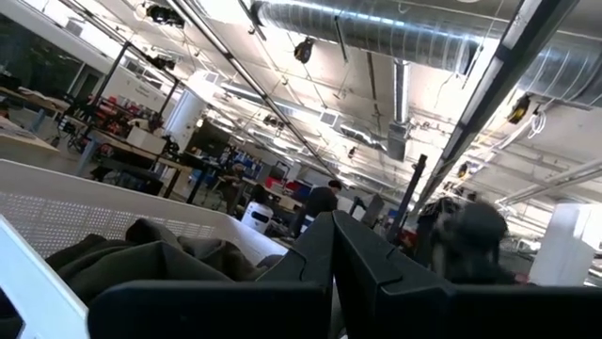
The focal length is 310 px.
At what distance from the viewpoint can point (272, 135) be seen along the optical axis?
5.69 meters

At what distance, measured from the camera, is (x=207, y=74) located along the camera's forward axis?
5.41 m

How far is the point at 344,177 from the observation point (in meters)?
5.54

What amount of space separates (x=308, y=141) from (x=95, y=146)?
332.7cm

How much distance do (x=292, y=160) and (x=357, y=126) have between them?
1.39 meters

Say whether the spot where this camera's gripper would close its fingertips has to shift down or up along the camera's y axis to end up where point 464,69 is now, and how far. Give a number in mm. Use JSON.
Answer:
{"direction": "up", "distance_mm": 740}

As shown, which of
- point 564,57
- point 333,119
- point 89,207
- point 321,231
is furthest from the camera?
point 333,119

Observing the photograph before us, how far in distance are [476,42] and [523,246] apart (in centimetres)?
403.6

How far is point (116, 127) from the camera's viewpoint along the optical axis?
325.6 centimetres

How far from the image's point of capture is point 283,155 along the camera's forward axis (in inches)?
223.25

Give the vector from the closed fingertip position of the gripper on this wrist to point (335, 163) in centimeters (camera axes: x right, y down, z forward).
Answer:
(58.3, -18.0, 549.3)

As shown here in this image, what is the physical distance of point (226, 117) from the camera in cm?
564.3

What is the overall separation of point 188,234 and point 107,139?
3.08 metres

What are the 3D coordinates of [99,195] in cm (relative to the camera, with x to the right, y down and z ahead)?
(-22.3, 2.5, 33.1)

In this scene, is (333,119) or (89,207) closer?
(89,207)

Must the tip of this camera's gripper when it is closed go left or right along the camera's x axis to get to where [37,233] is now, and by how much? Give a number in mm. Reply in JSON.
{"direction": "left", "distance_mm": 259}

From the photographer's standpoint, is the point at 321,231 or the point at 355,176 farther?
the point at 355,176

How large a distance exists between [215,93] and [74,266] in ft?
18.27

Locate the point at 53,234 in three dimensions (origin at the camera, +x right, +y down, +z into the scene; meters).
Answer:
(-0.245, 0.062, 0.296)

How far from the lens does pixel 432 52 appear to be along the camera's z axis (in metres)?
2.11

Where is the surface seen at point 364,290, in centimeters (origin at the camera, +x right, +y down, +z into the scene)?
(1.4, 2.6, 6.7)

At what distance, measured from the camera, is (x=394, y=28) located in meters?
2.14

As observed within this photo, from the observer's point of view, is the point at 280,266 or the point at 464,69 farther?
the point at 464,69

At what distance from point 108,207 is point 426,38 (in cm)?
223.6

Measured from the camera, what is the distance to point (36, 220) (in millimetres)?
279

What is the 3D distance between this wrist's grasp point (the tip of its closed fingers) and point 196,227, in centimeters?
44.9

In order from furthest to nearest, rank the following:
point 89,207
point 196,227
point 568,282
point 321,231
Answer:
1. point 568,282
2. point 196,227
3. point 89,207
4. point 321,231
